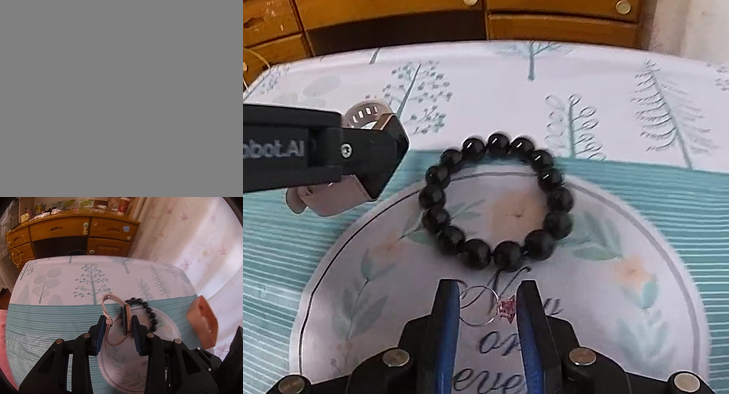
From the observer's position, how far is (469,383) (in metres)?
0.114

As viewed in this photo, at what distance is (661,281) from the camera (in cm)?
13.6

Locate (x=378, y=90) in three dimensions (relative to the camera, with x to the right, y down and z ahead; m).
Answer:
(-0.084, -0.084, 0.258)

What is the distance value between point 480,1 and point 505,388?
0.759m

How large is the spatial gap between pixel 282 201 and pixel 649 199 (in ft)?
0.682

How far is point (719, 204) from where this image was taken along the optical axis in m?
0.162

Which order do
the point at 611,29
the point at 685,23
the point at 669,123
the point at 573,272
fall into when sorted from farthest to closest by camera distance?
the point at 611,29 > the point at 685,23 > the point at 669,123 > the point at 573,272

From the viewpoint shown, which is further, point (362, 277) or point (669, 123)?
point (669, 123)

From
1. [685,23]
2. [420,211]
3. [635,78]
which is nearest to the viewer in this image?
[420,211]

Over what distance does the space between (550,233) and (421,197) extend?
0.063 m

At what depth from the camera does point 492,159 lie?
19.0 cm

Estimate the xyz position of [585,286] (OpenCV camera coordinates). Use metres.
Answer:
(0.041, 0.037, 0.138)

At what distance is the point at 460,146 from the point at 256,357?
15.9 centimetres

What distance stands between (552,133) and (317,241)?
0.481 ft

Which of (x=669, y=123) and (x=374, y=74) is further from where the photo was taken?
(x=374, y=74)

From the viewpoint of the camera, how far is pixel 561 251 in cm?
15.0

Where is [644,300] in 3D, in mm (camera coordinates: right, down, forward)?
(67, 43, 131)

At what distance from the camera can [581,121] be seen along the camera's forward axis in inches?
8.40

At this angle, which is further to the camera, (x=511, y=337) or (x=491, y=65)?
(x=491, y=65)

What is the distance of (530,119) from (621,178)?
2.80 inches

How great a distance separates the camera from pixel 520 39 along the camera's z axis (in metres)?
0.738

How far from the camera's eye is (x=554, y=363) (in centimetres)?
7.2

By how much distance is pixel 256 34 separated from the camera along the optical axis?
792 mm
